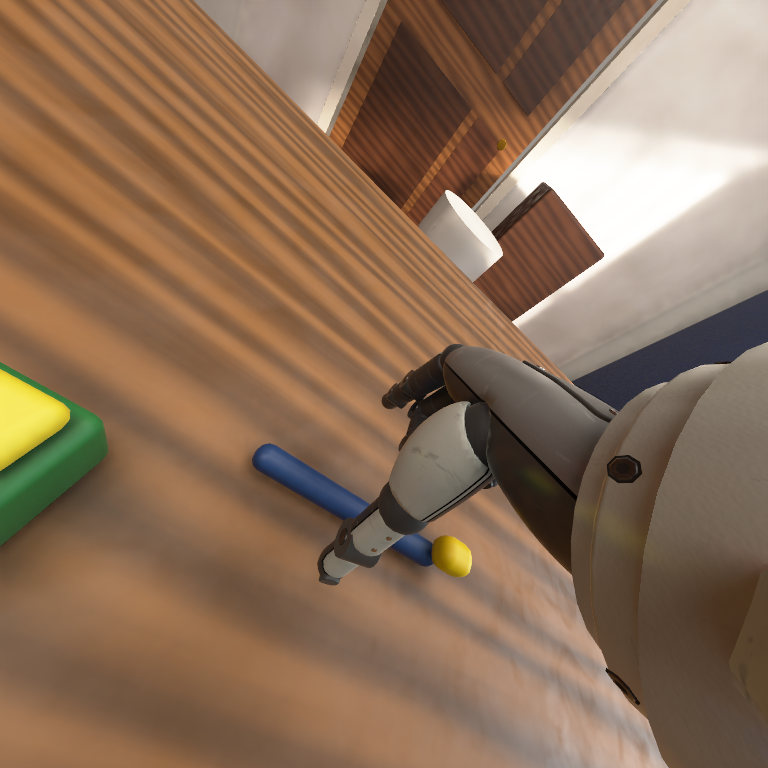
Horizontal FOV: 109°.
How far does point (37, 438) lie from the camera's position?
0.271 ft

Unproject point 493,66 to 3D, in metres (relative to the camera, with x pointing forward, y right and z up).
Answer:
(1.609, 0.643, 1.864)

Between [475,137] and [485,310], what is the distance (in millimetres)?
1997

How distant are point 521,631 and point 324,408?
0.771 feet

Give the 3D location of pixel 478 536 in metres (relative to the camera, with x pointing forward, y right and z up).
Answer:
(0.239, 0.083, -0.133)

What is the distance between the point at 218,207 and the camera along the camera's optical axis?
9.63 inches

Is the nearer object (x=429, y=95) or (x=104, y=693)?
(x=104, y=693)

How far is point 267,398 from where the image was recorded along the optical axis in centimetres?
18.5

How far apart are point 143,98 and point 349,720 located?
49.0 cm

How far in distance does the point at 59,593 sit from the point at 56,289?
144mm

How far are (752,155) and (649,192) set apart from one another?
456 mm

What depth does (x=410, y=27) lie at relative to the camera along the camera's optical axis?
161.1cm

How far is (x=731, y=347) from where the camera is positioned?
1.854 m

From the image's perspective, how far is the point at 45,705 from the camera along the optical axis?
0.290 feet

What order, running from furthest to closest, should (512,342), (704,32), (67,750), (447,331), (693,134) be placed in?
(693,134)
(704,32)
(512,342)
(447,331)
(67,750)

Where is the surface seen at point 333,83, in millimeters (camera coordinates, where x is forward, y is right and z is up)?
(1868, -344, 2048)

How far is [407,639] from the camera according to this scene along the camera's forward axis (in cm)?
16.3

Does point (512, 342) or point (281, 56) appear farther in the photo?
point (281, 56)

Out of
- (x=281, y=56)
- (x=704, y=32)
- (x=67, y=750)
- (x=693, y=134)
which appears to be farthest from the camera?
(x=281, y=56)

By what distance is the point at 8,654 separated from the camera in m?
0.089

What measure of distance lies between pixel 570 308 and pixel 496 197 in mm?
1143

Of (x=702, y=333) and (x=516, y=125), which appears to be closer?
(x=516, y=125)

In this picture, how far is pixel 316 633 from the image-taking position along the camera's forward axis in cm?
13.9
